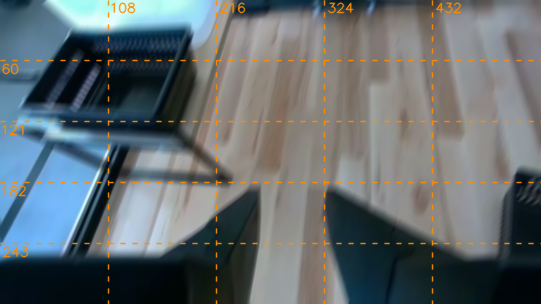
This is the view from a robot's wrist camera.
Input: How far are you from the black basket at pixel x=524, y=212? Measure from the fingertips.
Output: 15.0 inches
